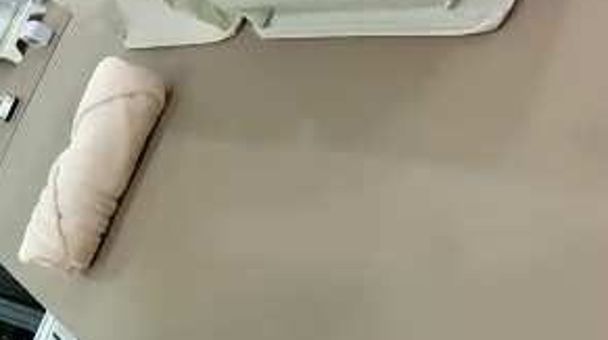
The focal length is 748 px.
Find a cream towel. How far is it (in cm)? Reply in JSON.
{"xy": [95, 159], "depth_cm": 69.4}
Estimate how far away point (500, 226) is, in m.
0.362
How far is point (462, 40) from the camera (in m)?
0.426
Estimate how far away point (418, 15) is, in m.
0.425
